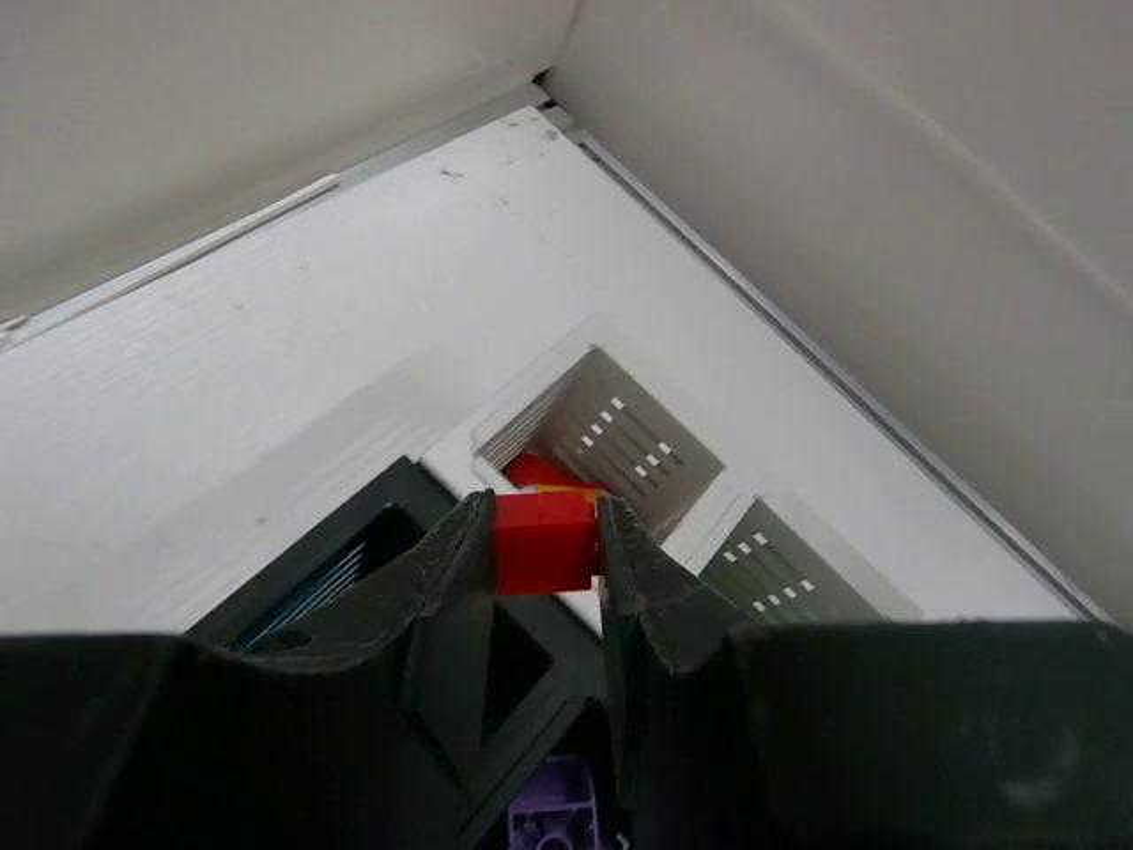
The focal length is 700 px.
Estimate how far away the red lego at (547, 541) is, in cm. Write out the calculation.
Physical size ≈ 2.3 cm
Endpoints: (547, 487), (547, 594)
Size in pixels = 594 − 487 = 107 px
Distance = focal length × physical size / size in pixels = 700 × 2.3 / 107 = 15.0 cm
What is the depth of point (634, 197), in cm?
56.8
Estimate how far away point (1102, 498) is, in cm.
49.7
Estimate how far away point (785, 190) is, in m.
0.52
